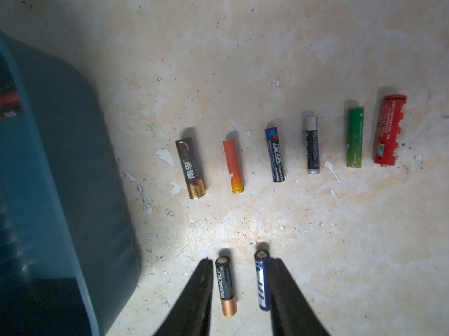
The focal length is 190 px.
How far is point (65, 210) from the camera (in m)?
0.117
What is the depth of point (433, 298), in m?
0.164
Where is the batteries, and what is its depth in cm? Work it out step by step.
Location: (276, 154)
Opposite edges: (270, 127), (278, 181)
Apparent size = √((278 - 270)² + (181 - 127)²) = 55 px
Actual size ≈ 4.1 cm
Depth = focal length × actual size / apparent size = 190 × 4.1 / 55 = 14.2 cm
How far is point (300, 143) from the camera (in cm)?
16.0
